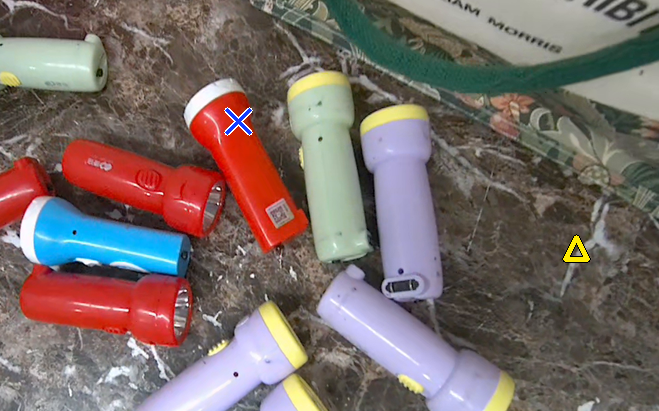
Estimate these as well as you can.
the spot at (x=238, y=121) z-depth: 325 millimeters.
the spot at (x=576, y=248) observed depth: 357 millimeters.
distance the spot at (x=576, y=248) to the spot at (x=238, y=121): 245 millimeters.
